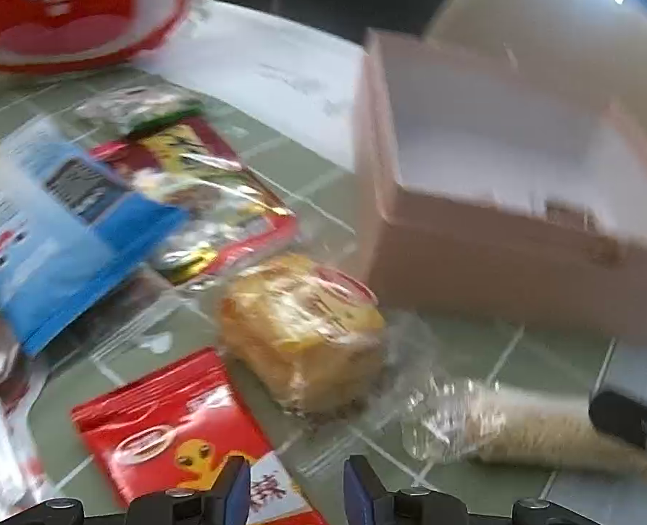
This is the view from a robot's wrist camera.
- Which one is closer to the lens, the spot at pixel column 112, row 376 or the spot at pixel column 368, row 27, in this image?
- the spot at pixel column 112, row 376
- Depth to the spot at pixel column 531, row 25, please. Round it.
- approx. 67 cm
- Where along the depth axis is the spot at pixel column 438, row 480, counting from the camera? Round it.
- approx. 20 cm
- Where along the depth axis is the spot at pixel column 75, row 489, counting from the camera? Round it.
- approx. 17 cm
